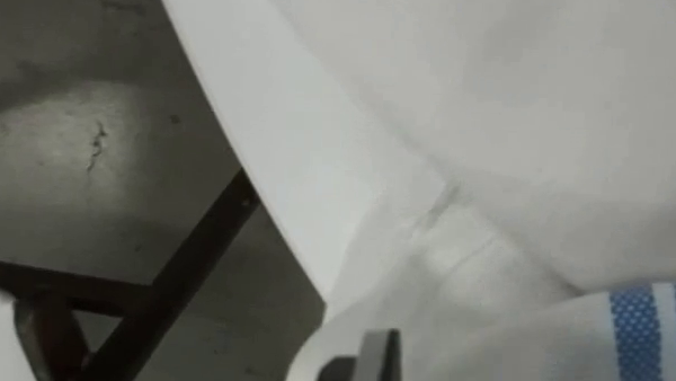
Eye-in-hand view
Point [389, 257] lies at roughly 227 millimetres from the camera.
In this image, the depth of point [673, 14] is roughly 175 millimetres.
Point [254, 377] appears at a camera distance of 1412 millimetres.
A straight line from point [26, 139] to point [495, 370] would be 1292 millimetres long.
From point [673, 14] to point [254, 377] it is 1304 millimetres.
In this image, the depth of point [157, 96] is roughly 1247 millimetres.
Point [527, 129] is at a depth of 192 millimetres.
The camera sees point [495, 370] at a depth of 185 millimetres.
